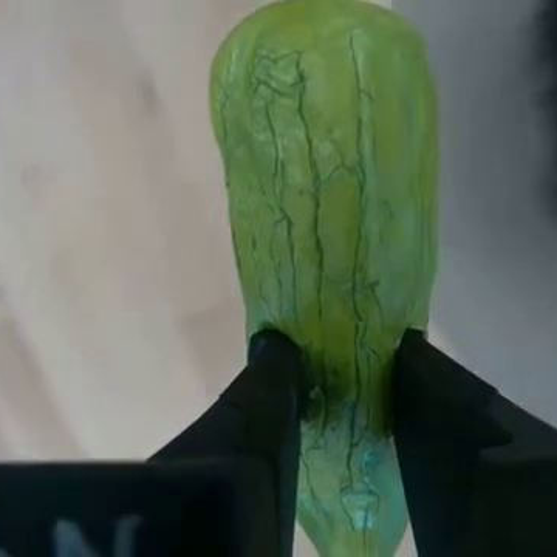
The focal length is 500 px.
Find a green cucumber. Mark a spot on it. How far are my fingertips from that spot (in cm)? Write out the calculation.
Where the fingertips would meet: at (328, 360), depth ≈ 10.9 cm
Green cucumber: at (325, 232), depth ≈ 8.6 cm
Forward = object depth - fingertip depth = 8.6 - 10.9 = -2.3 cm
Right of the fingertips ≈ -0.3 cm
Down from the fingertips ≈ -2.6 cm
Straight-line distance = √(forward² + right² + down²) = √((-2.3)² + (-0.3)² + (-2.6)²) = 3.5 cm
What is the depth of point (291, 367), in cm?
8.8
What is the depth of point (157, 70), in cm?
27.7
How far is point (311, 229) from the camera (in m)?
0.086
